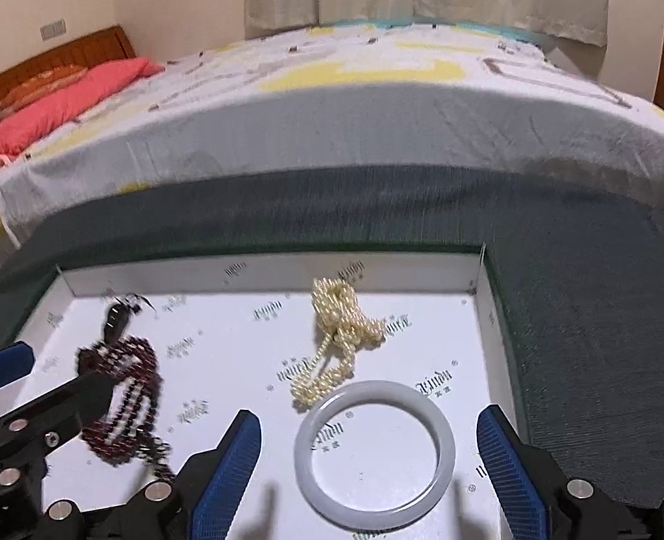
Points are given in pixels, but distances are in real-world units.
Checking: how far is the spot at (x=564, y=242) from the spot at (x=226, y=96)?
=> 0.434 m.
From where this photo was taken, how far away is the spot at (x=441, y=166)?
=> 0.368 m.
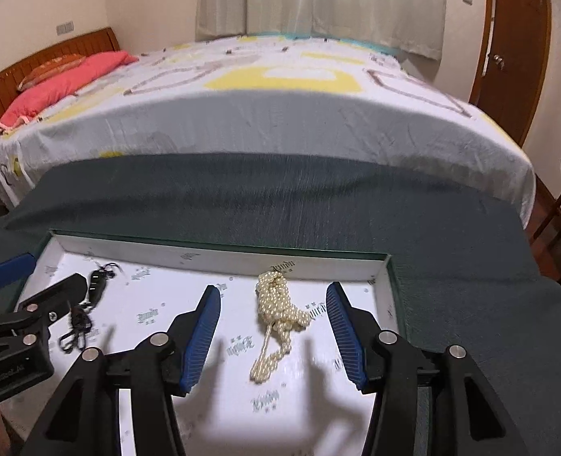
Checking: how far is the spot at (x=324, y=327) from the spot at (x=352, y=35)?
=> 1.681 m.
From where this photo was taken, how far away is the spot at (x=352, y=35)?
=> 1.166 m.
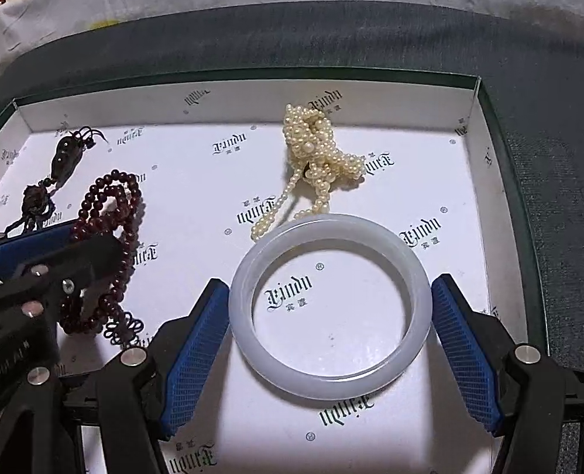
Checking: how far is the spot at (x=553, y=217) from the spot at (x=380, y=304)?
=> 0.101 m.
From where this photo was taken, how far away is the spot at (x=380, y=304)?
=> 0.131 m.
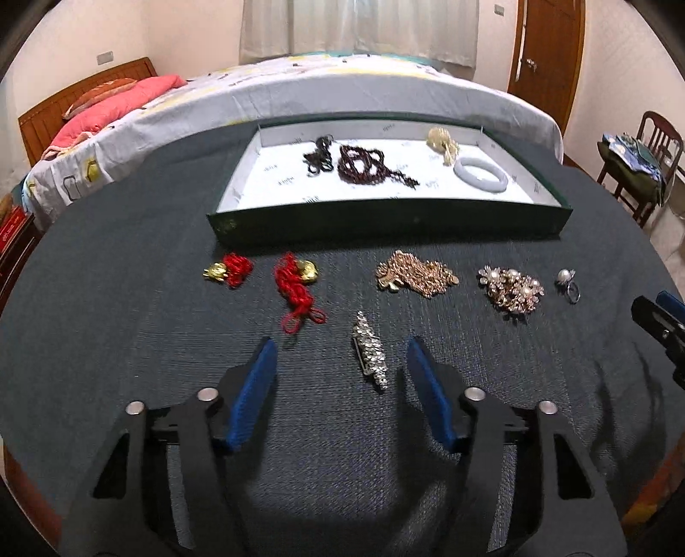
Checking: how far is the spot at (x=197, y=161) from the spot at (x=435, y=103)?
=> 0.491 m.
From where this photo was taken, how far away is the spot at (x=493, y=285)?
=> 0.162 m.
